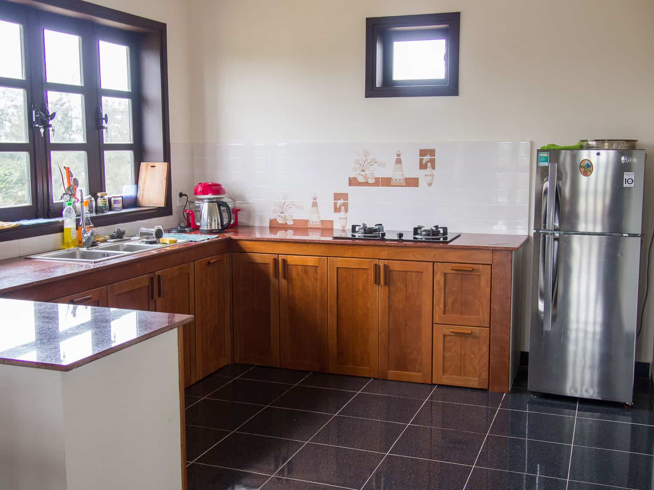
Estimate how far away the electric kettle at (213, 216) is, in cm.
456.6
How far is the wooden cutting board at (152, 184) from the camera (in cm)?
471.1
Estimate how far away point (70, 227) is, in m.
3.824
